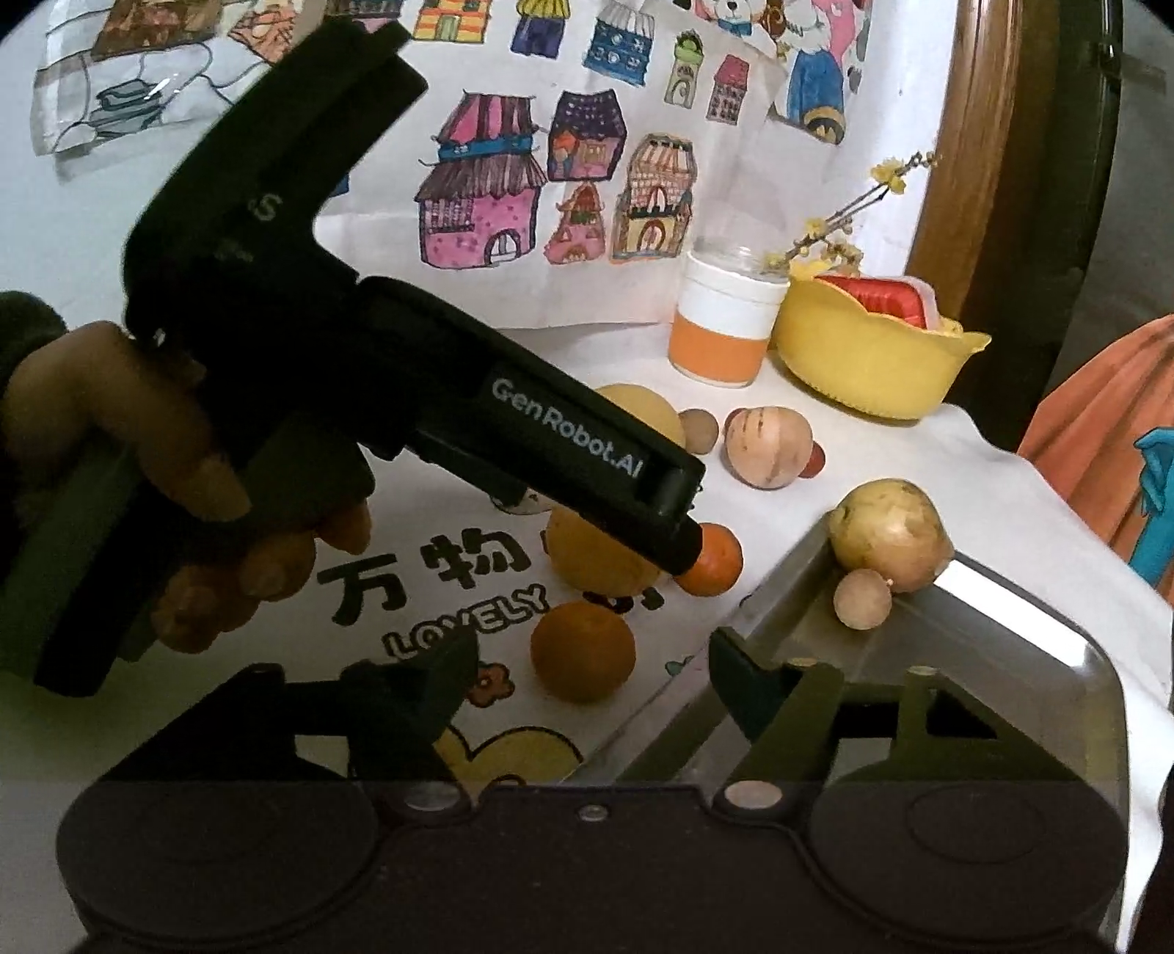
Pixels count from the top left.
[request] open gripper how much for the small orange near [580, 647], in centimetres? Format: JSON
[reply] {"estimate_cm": 3.4}
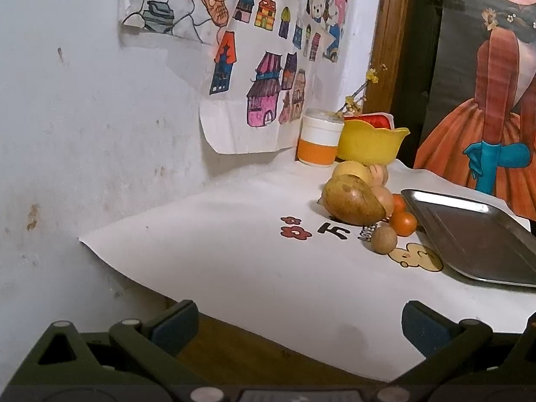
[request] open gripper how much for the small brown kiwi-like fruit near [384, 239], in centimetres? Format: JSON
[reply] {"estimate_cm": 2.6}
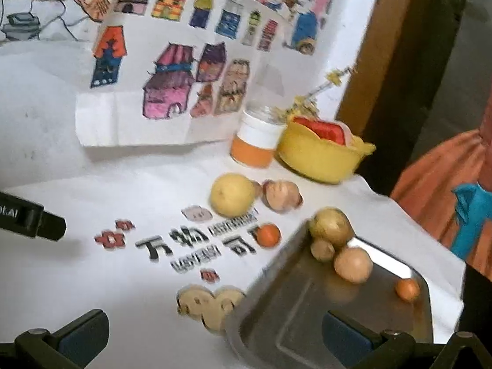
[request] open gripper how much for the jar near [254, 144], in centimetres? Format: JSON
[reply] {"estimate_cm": 7.4}
